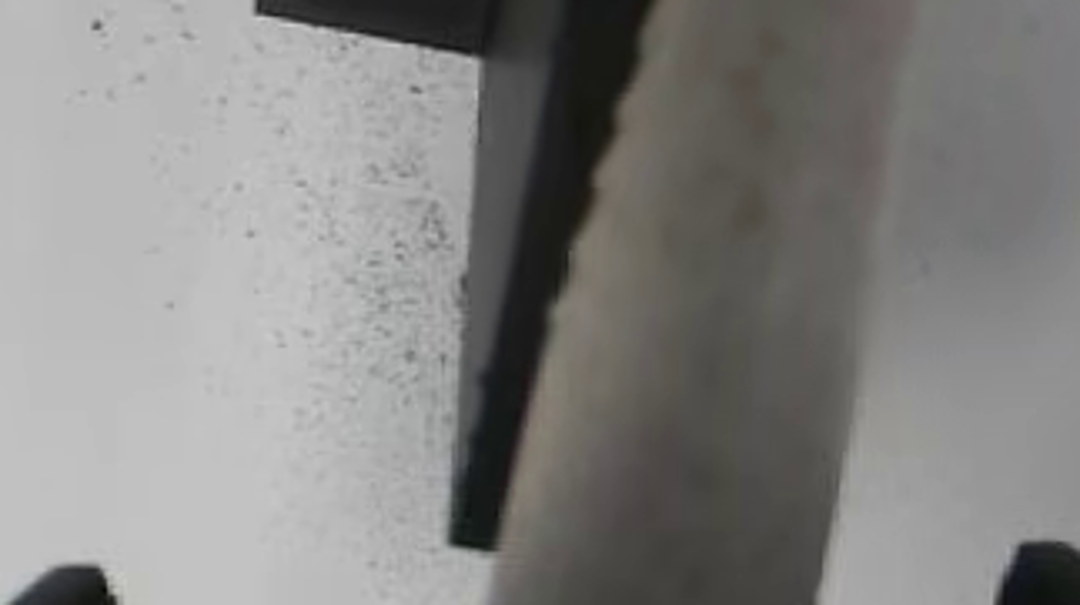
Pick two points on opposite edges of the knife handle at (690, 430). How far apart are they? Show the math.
True size ≈ 1.7 cm
Opposite edges: (531, 395), (841, 464)
Size in the image = √((841 − 531)² + (464 − 395)²) = 318 px
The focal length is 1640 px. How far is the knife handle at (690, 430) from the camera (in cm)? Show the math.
Depth = focal length × true size / size in the image = 1640 × 1.7 / 318 = 8.8 cm
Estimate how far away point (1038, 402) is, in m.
0.243
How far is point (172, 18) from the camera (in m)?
0.212
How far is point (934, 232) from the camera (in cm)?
23.0
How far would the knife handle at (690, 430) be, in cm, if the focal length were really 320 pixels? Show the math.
Depth = focal length × true size / size in the image = 320 × 1.7 / 318 = 1.7 cm
